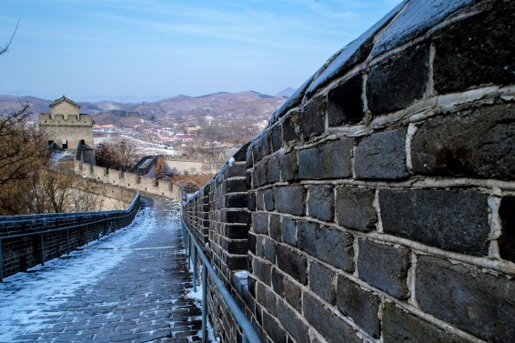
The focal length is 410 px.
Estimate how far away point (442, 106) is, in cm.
264.6
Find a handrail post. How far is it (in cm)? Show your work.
Location: (203, 304)
Opposite edges: (202, 262), (204, 342)
Apparent span = √((204 - 202)² + (342 - 262)²) = 80 px
Real span ≈ 87.0 cm
Depth = focal length · real span / apparent span = 410 · 87.0 / 80 = 445.9 cm
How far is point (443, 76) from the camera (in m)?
2.642
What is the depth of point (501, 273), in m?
2.583
